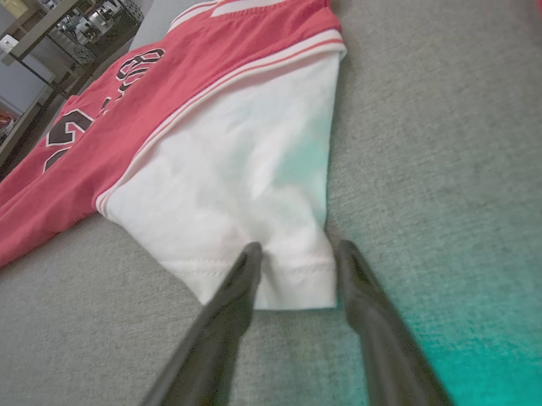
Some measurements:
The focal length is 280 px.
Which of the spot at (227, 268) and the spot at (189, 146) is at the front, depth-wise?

I'd say the spot at (227, 268).

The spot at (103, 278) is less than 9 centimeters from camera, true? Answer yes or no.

no

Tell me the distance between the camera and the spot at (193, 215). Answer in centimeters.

Maybe 13.5 centimeters.

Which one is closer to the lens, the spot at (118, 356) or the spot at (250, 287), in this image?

It looks like the spot at (250, 287) is nearer.

